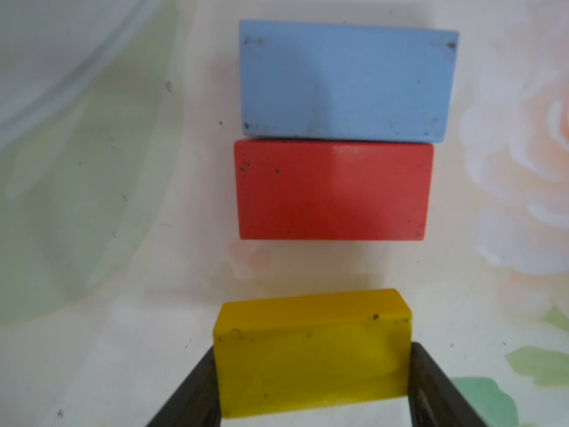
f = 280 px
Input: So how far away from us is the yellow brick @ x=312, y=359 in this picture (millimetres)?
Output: I'd estimate 88 millimetres.
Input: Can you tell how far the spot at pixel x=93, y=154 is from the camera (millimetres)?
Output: I'd say 105 millimetres.
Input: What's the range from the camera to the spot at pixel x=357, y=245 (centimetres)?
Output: It's 10.5 centimetres away.
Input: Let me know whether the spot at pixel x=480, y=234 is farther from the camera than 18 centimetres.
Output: Nope
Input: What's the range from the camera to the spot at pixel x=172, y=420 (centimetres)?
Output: Its depth is about 7.0 centimetres.
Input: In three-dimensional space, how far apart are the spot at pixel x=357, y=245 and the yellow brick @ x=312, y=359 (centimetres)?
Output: Around 4.1 centimetres, point to point.
